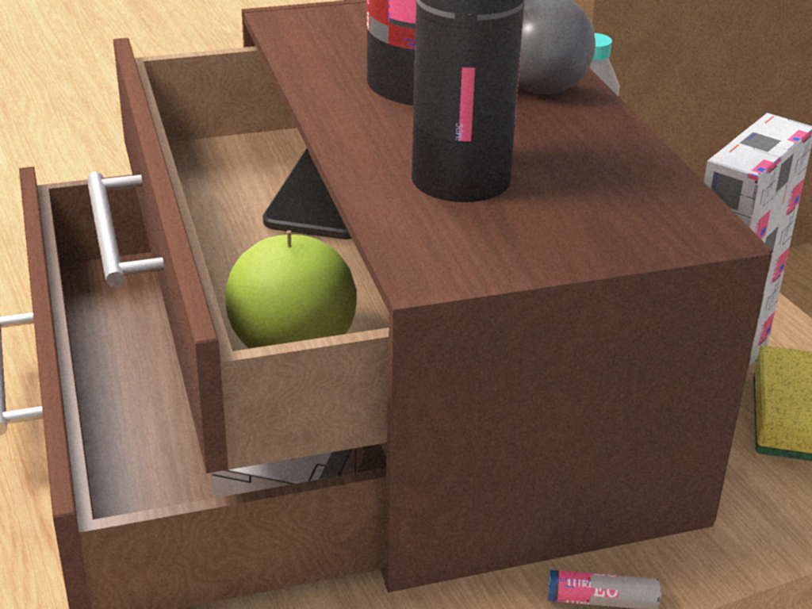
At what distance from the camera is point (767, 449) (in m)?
0.884

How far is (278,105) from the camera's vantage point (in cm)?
103.0

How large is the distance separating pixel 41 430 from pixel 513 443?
1.150ft

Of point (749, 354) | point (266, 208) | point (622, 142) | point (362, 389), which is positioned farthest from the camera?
point (266, 208)

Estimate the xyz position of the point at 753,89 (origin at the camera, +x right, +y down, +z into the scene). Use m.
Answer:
(0.591, -0.366, 2.190)

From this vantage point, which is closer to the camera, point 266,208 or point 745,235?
point 745,235

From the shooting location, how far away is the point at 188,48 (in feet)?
4.758

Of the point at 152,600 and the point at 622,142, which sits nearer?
the point at 152,600

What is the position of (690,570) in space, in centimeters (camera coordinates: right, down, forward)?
(17.5, 16.4, 79.5)

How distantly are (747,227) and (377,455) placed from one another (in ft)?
0.944

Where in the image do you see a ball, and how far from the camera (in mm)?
[554, 46], 836 mm

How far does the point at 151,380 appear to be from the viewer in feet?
3.036

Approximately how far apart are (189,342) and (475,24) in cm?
22.9

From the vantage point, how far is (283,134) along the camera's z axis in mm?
1036

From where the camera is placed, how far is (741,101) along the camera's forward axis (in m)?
2.192

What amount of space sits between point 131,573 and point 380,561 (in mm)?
148

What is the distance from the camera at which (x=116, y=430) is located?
878 mm

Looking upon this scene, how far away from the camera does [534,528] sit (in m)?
0.780
